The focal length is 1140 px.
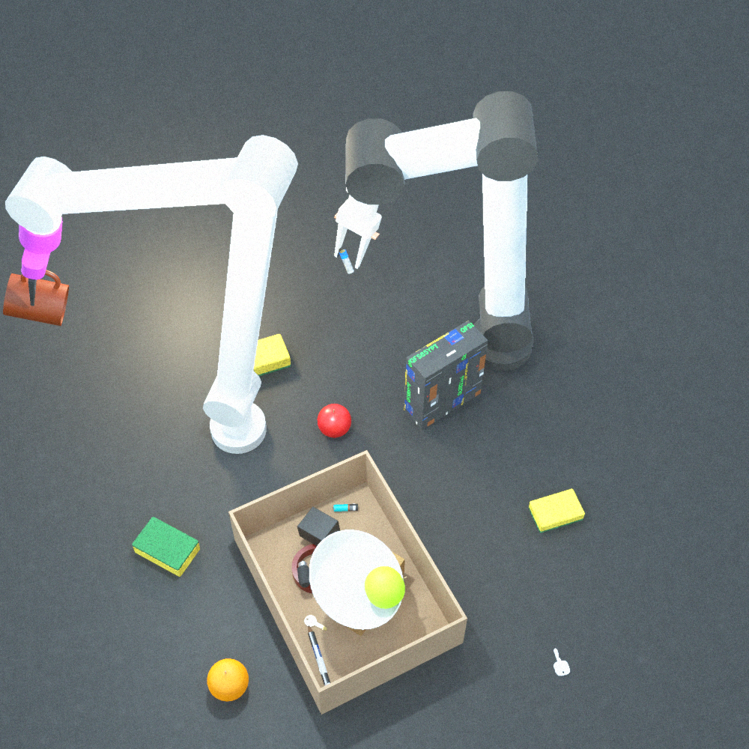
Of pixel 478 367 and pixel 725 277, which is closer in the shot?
pixel 478 367

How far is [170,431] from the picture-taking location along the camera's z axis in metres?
2.445

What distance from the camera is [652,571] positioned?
226.4 cm

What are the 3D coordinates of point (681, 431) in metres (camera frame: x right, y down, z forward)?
(0.659, 0.121, 2.448)

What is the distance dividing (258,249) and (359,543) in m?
0.633

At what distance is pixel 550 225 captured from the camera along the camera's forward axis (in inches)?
109.39

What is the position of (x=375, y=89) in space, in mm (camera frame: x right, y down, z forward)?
(3, -761, 3052)

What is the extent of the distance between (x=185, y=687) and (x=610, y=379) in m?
1.117

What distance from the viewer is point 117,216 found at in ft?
9.167

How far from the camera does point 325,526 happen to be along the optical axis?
2.241 metres

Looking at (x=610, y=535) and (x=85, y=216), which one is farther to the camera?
(x=85, y=216)

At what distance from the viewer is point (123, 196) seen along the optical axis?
1861 millimetres

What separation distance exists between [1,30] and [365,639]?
2.049 m

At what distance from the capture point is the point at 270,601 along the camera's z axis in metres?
2.135

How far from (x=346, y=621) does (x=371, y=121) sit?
921 millimetres

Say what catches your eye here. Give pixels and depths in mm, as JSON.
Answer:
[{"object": "battery", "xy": [345, 507], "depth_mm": 2324}, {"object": "marker", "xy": [318, 656], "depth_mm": 2147}]

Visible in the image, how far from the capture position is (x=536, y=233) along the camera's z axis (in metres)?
2.765
